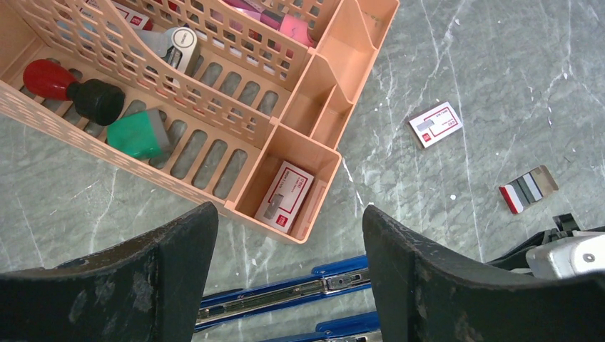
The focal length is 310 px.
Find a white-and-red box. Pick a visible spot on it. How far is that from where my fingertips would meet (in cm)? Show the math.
Where the fingertips would meet: at (289, 209), depth ≈ 14.9 cm
White-and-red box: at (290, 185), depth ≈ 32.4 cm
Ahead = object depth − fingertip depth = 32.4 − 14.9 = 17.5 cm
Right of the fingertips ≈ -0.5 cm
Down from the fingertips ≈ -0.4 cm
Total distance = √(ahead² + right² + down²) = √(17.5² + (-0.5)² + (-0.4)²) = 17.5 cm
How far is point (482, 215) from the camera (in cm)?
38.4
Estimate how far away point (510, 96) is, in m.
0.44
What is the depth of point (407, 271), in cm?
8.6
